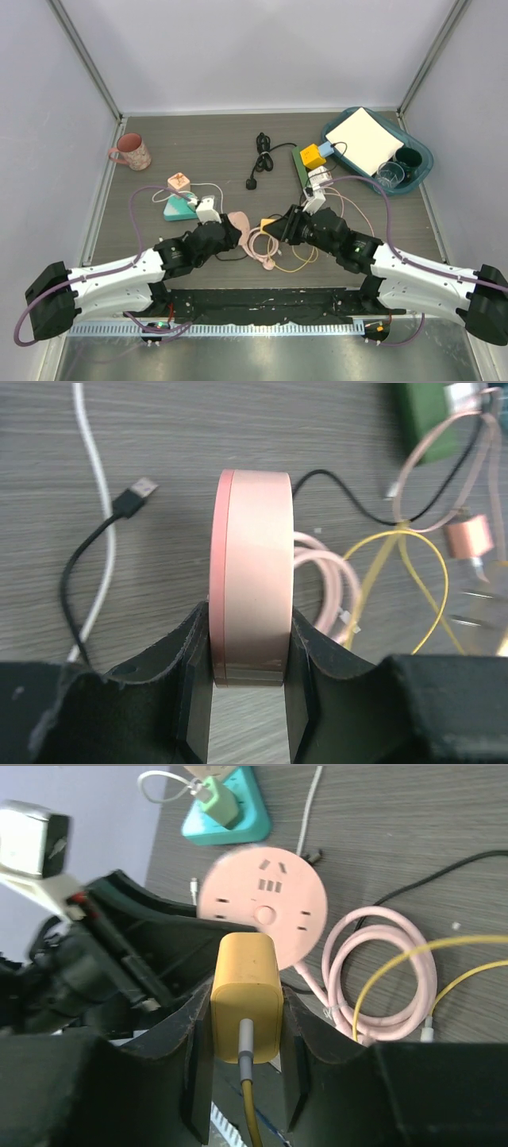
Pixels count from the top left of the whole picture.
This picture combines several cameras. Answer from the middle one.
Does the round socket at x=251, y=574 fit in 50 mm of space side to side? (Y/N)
Y
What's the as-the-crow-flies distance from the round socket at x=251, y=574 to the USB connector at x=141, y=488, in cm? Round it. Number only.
13
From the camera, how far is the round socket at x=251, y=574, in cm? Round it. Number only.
10
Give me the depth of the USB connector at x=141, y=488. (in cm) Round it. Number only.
20
